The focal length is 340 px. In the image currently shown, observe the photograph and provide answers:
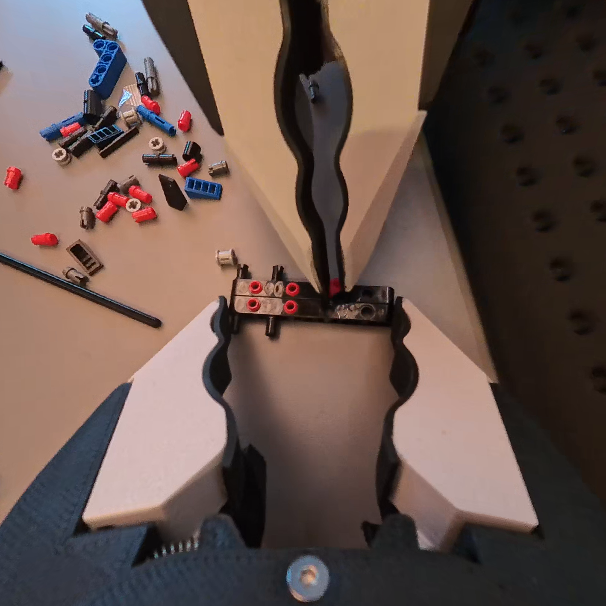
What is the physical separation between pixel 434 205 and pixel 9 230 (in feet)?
0.69

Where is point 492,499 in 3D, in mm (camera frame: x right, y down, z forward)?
(35, 36, 59)

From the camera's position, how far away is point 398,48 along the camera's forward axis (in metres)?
0.10

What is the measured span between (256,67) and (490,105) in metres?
0.12

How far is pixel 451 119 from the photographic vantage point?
168 millimetres

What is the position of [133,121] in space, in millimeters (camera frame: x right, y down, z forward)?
(-88, -93, 194)

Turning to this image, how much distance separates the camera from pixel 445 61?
95 millimetres

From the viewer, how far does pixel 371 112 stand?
10.3 centimetres

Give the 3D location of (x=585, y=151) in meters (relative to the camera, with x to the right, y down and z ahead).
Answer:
(0.120, -0.062, 0.150)

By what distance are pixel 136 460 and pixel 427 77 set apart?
116 millimetres

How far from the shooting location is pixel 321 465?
13.2cm

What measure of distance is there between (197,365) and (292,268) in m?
0.08

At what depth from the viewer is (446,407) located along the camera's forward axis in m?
0.08

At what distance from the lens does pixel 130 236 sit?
6.89 inches

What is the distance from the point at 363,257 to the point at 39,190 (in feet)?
0.56

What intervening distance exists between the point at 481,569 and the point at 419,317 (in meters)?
0.08

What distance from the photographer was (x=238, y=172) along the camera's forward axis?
7.24 inches

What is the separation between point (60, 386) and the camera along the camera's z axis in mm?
151
